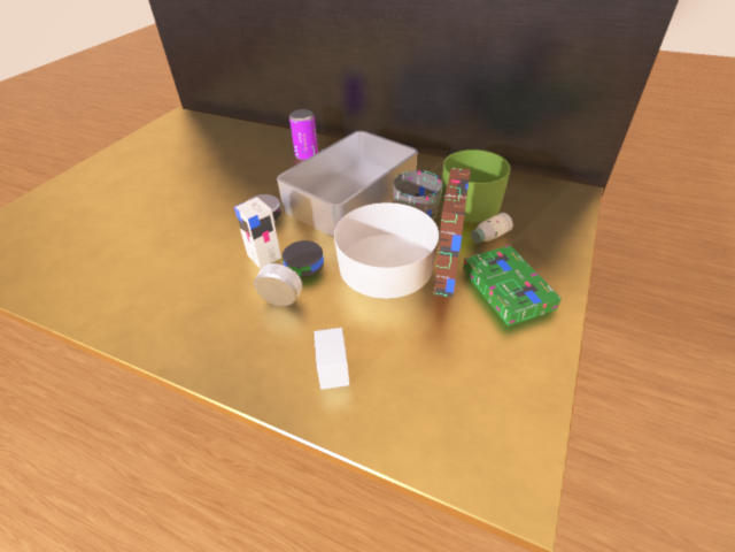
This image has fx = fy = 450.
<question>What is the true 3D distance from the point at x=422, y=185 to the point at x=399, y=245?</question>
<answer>0.187 meters</answer>
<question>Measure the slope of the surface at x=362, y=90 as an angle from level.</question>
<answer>90°</answer>
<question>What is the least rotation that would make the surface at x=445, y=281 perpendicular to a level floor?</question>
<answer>0°</answer>
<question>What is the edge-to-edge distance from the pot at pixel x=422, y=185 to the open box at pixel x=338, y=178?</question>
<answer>0.019 meters</answer>
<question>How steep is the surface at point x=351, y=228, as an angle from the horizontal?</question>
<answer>87°</answer>
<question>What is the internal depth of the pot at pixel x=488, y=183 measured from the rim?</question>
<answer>0.102 meters</answer>
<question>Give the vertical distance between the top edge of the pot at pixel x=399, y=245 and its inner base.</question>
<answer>0.081 meters</answer>
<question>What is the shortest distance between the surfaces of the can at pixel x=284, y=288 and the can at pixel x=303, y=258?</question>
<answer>0.049 meters</answer>
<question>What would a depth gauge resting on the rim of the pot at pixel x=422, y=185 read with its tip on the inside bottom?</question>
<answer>0.080 meters</answer>
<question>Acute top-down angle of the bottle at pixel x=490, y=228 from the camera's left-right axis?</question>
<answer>34°</answer>
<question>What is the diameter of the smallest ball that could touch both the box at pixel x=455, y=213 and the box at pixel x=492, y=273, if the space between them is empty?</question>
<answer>0.013 meters</answer>
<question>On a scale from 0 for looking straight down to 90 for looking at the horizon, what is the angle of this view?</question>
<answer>46°</answer>
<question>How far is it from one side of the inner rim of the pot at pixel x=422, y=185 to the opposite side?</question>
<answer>0.108 meters</answer>
